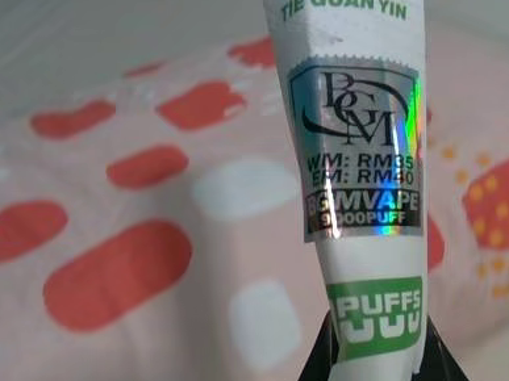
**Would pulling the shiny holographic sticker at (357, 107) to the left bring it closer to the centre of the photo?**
Yes

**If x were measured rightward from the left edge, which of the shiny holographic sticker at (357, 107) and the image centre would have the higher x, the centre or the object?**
The object

